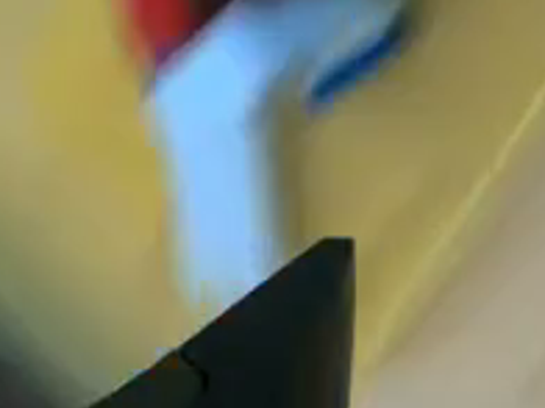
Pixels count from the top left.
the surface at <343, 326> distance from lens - 9 cm.
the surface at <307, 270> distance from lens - 10 cm.
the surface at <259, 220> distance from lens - 28 cm.
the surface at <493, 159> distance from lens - 25 cm.
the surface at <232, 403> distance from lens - 7 cm.
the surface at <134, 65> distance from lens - 31 cm.
